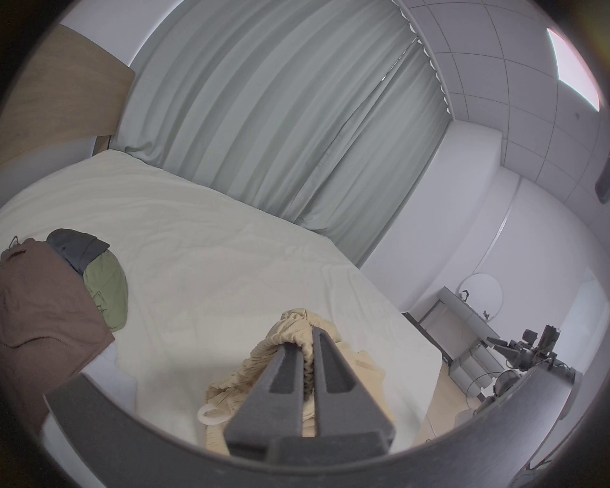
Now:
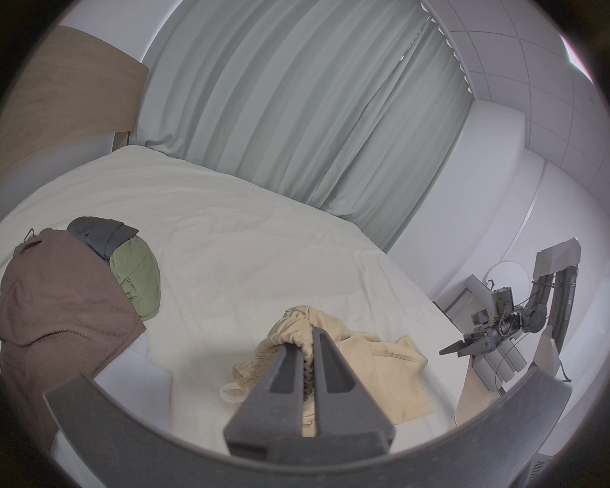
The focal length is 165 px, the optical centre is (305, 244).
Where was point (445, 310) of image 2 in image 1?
[419, 320]
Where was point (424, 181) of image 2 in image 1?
[398, 198]
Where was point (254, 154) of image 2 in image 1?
[231, 167]
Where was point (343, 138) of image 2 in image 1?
[319, 155]
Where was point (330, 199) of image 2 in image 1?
[304, 214]
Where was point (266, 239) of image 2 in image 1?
[233, 255]
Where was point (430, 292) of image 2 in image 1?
[404, 304]
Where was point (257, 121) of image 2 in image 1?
[236, 134]
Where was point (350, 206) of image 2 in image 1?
[324, 220]
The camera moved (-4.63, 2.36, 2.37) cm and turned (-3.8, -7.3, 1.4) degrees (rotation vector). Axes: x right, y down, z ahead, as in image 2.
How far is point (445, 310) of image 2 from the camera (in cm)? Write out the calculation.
Same point in image 1: (419, 320)
Lens distortion: too large to triangulate
Depth by eye ≈ 172.6 cm
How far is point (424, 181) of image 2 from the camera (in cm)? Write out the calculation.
Same point in image 1: (398, 198)
Lens distortion: too large to triangulate
Depth by eye ≈ 160.3 cm
